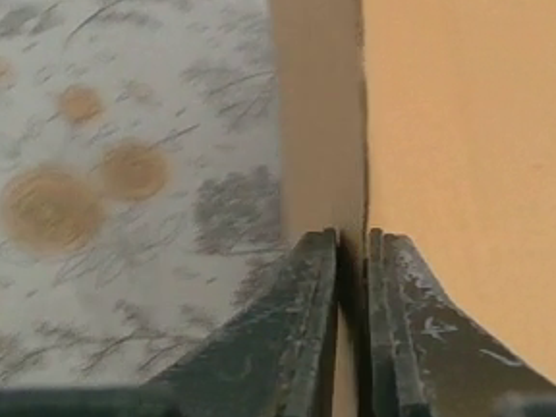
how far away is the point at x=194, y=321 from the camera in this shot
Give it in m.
approx. 0.348 m
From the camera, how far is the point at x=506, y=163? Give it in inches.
approx. 15.5 in
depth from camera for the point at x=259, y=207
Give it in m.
approx. 0.388 m
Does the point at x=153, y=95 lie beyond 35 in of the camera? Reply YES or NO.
NO
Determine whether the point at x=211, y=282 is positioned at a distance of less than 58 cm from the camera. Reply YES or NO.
YES
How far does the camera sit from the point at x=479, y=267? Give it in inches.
approx. 14.6 in
